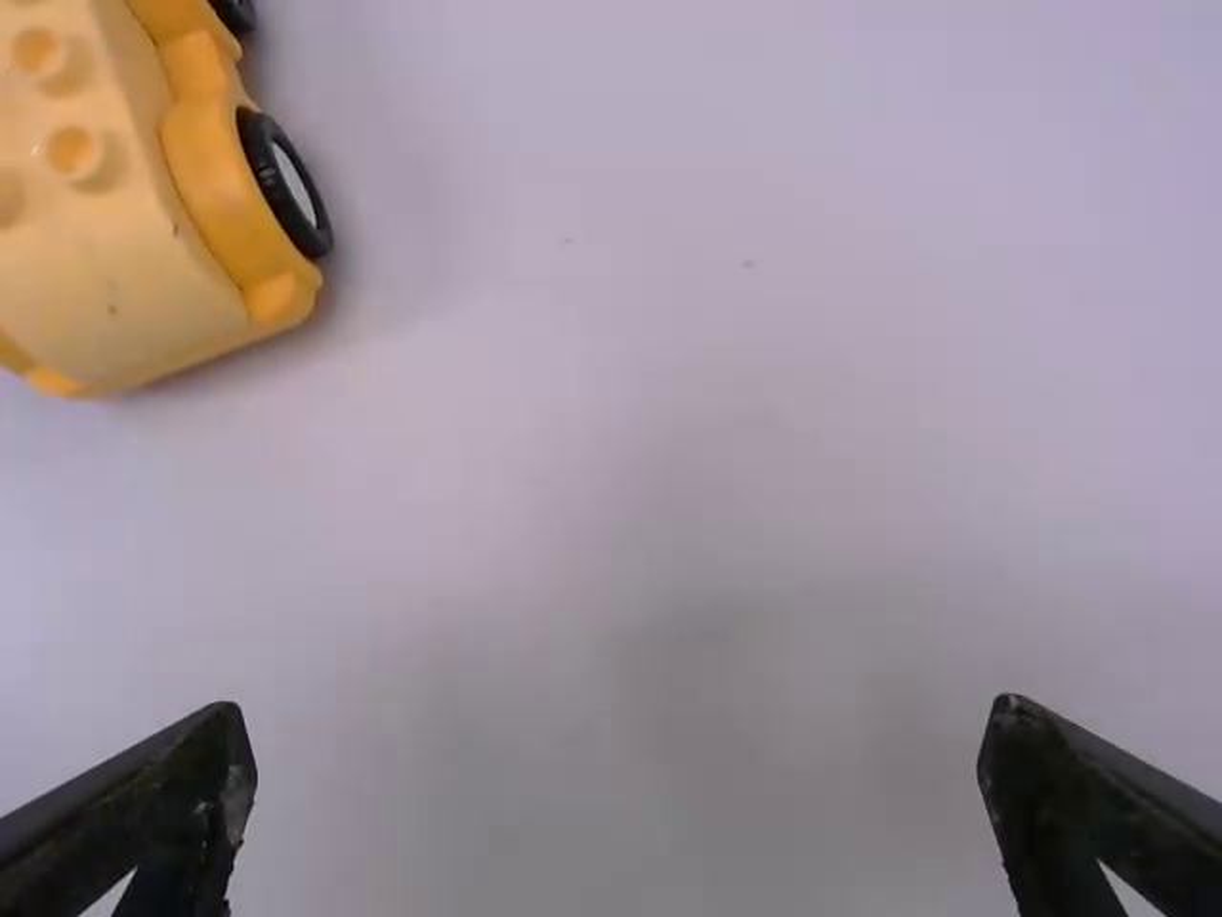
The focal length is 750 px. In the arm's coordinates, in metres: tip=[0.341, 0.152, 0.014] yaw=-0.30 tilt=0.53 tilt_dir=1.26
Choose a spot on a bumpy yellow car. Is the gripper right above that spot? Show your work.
Bumpy yellow car: at (167, 228)
Where the gripper would land: (618, 665)
Error right in the image ≈ -0.069 m
Error up in the image ≈ 0.074 m
Image right, in the arm's axes = (cos(yaw), sin(yaw)) = (cos(-0.30), sin(-0.30)) = (0.955, -0.296)
Image up, in the arm's axes = (-sin(yaw), cos(yaw)) = (0.296, 0.955)
Move = error right · image right + error up · image up = -0.069 · (0.955, -0.296) + 0.074 · (0.296, 0.955) = (-0.044, 0.091) m
Goal = tip + move = (0.341, 0.152) + (-0.044, 0.091) = (0.297, 0.243) m
Distance to move = √((-0.044)² + 0.091²) = 0.101 m
Lined up (within 0.02 m)? 0.101 ≥ 0.02, so no
